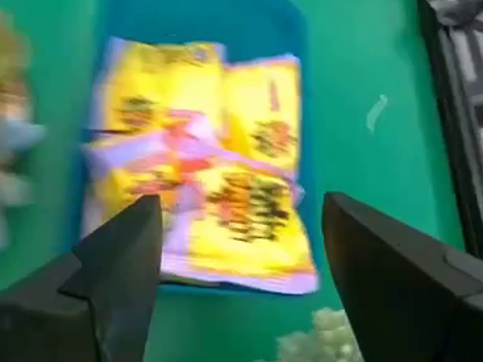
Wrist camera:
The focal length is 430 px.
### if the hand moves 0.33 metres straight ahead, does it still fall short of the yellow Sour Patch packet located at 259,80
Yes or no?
no

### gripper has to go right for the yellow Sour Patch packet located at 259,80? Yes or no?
yes

